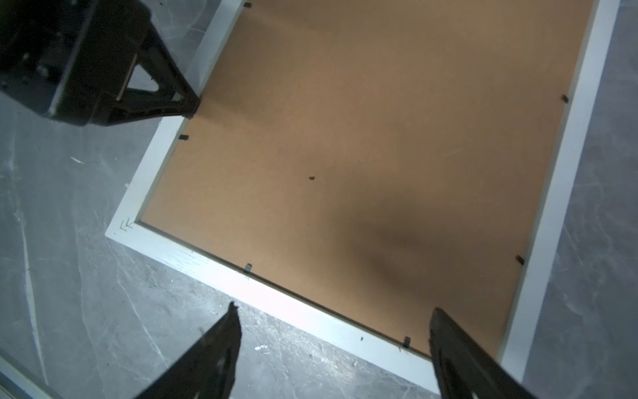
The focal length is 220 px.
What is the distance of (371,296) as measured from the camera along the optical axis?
190 millimetres

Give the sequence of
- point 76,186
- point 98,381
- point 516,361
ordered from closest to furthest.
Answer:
point 516,361 < point 98,381 < point 76,186

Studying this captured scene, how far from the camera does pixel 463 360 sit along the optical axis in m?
0.069

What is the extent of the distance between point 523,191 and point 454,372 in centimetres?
18.0

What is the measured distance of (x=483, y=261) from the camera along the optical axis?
0.190 meters

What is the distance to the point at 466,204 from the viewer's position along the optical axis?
0.193 m

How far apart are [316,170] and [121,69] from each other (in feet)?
0.436

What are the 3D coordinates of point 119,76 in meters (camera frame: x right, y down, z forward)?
(-0.113, -0.057, 0.116)

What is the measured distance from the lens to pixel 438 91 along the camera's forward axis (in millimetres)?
201

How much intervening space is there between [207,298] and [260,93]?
0.608ft

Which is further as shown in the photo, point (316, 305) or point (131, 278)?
point (131, 278)

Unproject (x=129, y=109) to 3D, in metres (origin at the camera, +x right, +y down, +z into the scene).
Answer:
(-0.128, -0.049, 0.139)

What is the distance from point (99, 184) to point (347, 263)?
26.6 cm

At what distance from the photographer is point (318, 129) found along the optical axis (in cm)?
20.1

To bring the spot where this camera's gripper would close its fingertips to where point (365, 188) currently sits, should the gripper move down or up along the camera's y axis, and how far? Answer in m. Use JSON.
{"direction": "up", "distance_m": 0.054}

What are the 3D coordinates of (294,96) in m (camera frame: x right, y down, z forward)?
(-0.036, -0.084, 0.205)

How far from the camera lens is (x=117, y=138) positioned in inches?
9.27

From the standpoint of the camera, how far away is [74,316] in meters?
0.213

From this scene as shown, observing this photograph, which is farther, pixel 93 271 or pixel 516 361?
pixel 93 271

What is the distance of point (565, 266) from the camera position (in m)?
0.195

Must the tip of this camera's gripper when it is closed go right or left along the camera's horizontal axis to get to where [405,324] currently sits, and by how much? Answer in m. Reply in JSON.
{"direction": "right", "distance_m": 0.061}

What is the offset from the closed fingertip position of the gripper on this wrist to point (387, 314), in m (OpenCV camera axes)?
(0.046, 0.046, 0.095)

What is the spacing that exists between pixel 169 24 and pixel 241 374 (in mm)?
351

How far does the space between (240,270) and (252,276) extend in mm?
12

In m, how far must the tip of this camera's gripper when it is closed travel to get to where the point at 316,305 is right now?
0.107

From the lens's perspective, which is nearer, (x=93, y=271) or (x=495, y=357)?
(x=495, y=357)

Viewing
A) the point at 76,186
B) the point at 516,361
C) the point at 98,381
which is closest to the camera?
the point at 516,361
